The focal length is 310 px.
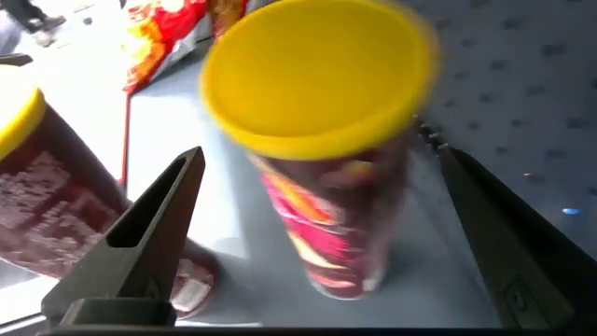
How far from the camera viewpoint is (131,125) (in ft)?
1.335

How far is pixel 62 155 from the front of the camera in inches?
5.08

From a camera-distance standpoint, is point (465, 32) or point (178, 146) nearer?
point (465, 32)

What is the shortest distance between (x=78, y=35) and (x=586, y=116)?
122.6cm

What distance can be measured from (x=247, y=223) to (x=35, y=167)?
19.4 cm

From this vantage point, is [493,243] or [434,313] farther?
[434,313]

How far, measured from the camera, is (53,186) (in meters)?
0.126

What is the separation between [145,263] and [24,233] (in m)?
0.085

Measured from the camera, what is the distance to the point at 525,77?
0.165 meters

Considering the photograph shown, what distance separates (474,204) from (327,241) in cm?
6.5

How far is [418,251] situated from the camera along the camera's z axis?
25.3 cm

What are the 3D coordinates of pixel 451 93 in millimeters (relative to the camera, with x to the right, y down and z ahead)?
(115, -55, 226)

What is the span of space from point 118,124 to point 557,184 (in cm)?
46.2

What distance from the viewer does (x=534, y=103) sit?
0.165 meters

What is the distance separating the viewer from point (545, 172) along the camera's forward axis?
6.79 inches

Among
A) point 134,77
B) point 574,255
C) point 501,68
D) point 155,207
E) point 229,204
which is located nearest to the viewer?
point 574,255

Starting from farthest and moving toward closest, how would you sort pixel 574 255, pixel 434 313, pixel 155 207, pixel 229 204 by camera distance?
pixel 229 204
pixel 434 313
pixel 155 207
pixel 574 255

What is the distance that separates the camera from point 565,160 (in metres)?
0.159

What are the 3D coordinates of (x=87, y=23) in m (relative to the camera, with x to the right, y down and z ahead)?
(-0.682, -0.468, 0.986)

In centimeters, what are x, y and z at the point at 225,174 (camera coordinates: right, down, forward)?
(-7.8, 0.7, 33.3)

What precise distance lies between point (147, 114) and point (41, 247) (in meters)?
0.314

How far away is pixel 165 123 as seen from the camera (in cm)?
39.7

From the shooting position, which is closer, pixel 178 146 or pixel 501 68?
pixel 501 68
